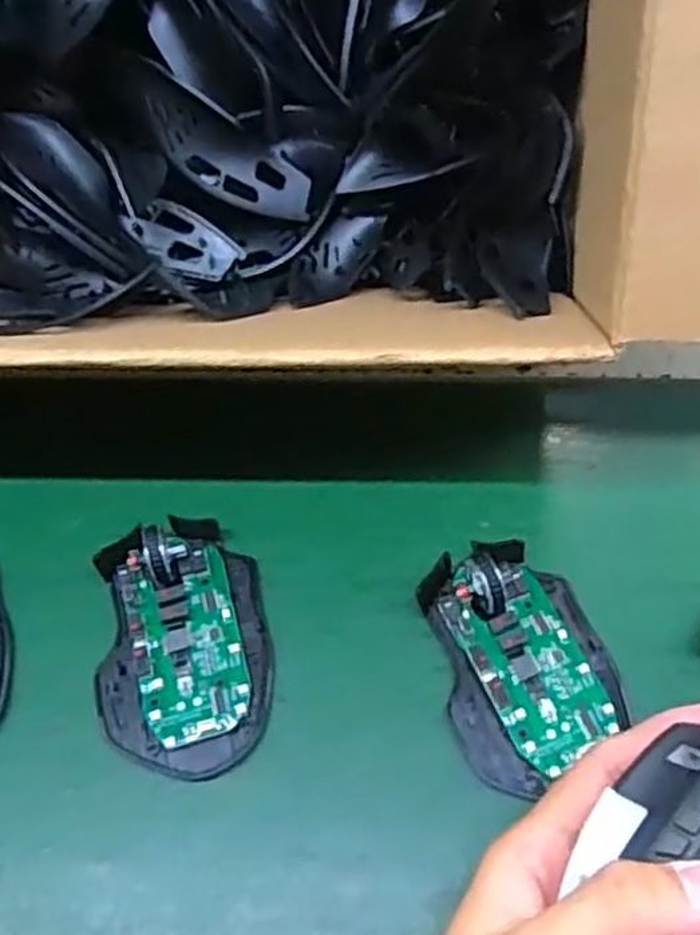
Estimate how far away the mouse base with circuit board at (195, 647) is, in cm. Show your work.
Endpoints: (184, 517), (184, 780)
Actual size ~ 11.4 cm
Apparent size = 780 - 517 = 263 px
Focal length ~ 830 px
Depth = focal length * actual size / apparent size = 830 * 11.4 / 263 = 36.0 cm
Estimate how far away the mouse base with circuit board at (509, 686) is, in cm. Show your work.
Endpoints: (446, 552), (537, 799)
Actual size ~ 11.2 cm
Apparent size = sqrt((537 - 446)**2 + (799 - 552)**2) = 263 px
Depth = focal length * actual size / apparent size = 830 * 11.2 / 263 = 35.3 cm
